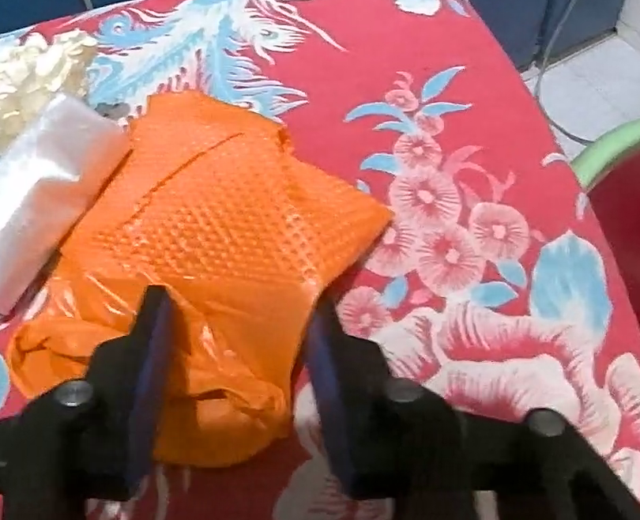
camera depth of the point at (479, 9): 74 centimeters
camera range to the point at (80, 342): 12 centimeters
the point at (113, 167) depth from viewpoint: 14 centimeters
